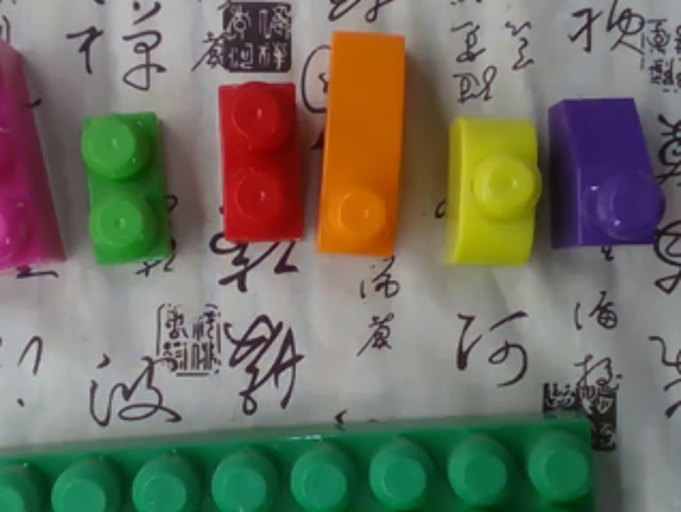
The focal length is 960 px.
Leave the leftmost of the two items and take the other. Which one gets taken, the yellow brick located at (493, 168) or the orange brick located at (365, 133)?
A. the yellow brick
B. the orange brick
A

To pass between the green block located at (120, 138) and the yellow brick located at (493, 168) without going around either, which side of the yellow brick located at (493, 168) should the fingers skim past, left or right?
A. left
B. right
A

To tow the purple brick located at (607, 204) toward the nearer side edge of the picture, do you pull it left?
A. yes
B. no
B

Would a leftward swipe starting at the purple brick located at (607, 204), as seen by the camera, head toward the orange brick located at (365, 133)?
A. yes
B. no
A

